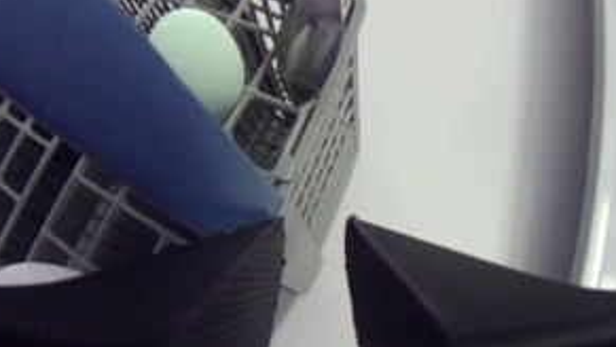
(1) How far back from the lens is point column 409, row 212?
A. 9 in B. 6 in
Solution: A
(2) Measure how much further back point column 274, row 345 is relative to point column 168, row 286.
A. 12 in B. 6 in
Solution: B
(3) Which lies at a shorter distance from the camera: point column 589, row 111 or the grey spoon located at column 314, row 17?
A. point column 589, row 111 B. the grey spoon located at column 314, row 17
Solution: B
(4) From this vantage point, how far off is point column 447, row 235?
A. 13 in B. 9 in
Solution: B
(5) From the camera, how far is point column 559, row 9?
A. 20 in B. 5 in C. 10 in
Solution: C
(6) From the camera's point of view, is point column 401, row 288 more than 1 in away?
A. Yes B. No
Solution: A
